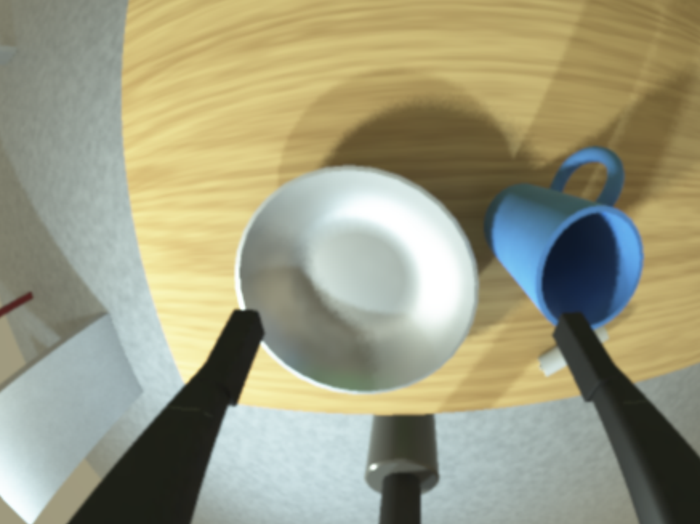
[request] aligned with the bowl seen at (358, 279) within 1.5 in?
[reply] No
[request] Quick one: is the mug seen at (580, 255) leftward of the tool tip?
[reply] No
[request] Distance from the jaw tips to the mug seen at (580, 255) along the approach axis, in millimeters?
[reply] 93 mm
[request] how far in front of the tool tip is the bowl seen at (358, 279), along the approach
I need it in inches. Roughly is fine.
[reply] 5 in
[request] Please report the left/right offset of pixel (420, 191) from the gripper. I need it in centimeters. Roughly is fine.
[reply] 1 cm right
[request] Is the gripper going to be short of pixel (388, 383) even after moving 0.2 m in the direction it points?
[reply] No
